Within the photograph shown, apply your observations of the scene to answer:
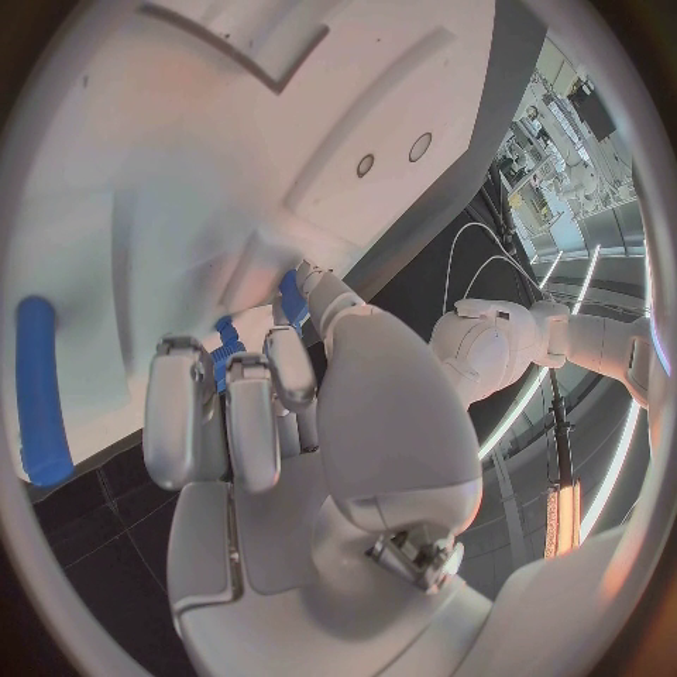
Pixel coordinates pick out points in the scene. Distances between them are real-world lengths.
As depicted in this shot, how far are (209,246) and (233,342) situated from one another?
7.1cm

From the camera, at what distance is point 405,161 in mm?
106

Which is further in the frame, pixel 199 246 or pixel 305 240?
pixel 305 240

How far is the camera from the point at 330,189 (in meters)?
0.091

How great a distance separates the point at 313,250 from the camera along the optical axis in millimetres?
138

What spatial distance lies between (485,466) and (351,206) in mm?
3537

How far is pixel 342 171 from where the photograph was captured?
3.29 inches

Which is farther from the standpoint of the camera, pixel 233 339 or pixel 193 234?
pixel 233 339

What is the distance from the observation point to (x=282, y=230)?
10.0 centimetres

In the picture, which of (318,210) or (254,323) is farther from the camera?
(254,323)

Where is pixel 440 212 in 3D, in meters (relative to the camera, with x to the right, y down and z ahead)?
(0.211, -0.196, 0.304)

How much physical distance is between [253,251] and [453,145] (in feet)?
0.644

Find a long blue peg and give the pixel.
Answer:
(44, 397)

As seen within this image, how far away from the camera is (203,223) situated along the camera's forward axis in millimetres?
62

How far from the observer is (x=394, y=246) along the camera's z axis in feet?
0.951

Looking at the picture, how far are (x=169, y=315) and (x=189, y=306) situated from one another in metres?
0.012

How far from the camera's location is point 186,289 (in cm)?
8.0

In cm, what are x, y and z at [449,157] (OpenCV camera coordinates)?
(12.0, -14.9, 13.9)
